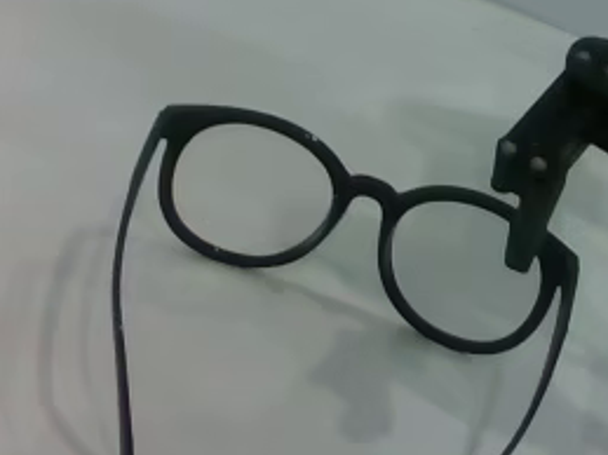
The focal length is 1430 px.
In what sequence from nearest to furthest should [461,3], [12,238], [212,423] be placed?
[212,423] → [12,238] → [461,3]

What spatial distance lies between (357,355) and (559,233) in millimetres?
167

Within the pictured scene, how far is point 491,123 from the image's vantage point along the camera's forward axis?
2.250 ft

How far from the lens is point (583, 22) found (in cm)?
86.3

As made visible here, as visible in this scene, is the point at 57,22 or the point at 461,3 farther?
the point at 461,3

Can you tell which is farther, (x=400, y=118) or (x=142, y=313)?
(x=400, y=118)

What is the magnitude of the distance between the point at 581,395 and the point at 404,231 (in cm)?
10.8

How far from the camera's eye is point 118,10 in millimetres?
668

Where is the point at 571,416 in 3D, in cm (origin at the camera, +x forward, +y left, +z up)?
(46.1, -8.7, -6.2)

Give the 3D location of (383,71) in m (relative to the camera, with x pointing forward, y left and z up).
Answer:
(0.705, -0.039, 0.077)

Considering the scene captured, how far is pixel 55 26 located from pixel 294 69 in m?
0.111

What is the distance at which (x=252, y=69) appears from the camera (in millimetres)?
655

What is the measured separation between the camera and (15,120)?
0.537 m

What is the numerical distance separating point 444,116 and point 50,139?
0.218m

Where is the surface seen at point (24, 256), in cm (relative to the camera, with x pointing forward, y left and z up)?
(45.5, 8.6, -0.9)

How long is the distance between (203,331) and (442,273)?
0.387 ft

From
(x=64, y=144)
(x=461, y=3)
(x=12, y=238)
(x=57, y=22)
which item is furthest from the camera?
(x=461, y=3)

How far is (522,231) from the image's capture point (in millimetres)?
425

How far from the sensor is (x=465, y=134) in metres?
0.665

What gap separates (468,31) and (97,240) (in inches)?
15.23

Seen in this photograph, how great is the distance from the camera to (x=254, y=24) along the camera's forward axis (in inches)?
27.97

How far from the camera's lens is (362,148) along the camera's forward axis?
2.008 feet
